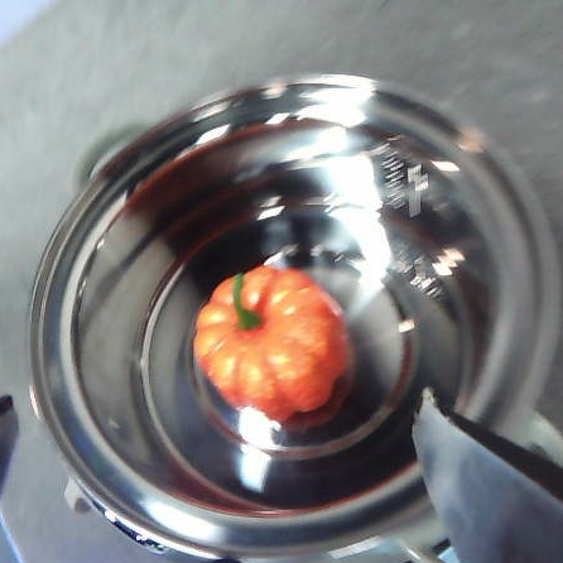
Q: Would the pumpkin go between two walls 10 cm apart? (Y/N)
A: Y
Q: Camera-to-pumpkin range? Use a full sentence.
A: The estimated depth of the pumpkin from the camera is 27.3 cm.
